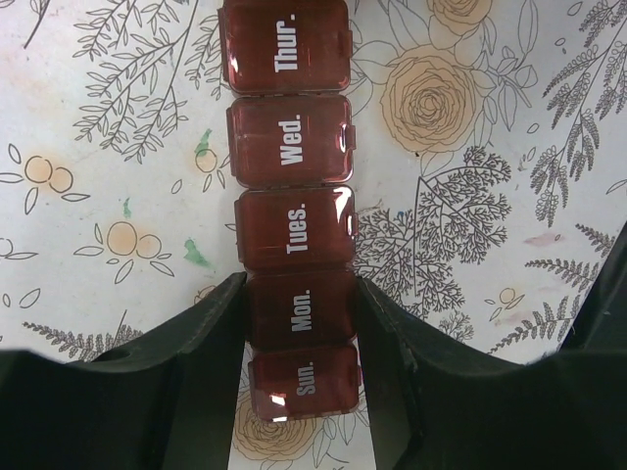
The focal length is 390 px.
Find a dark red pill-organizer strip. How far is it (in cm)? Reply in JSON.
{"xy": [286, 48], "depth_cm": 11.7}
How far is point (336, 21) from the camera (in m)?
0.12
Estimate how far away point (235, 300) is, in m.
0.12
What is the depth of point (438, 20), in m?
0.14
